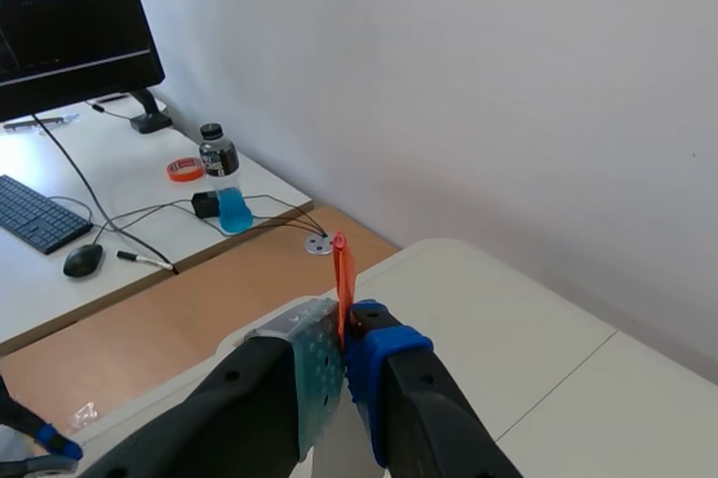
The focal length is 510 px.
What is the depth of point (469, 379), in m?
0.51
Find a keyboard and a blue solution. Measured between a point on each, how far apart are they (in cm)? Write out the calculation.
Keyboard: pixel (20, 209), depth: about 114.6 cm
Blue solution: pixel (235, 213), depth: about 107.0 cm
Offset in the image plane: about 52.5 cm
Depth offset = 114.6 - 107.0 = 7.6 cm
Straight-line distance = sqrt(offset in the image plane^2 + depth offset^2) = sqrt(52.5^2 + 7.6^2) = 53.0 cm
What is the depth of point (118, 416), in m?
0.49
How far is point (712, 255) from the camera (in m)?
0.57
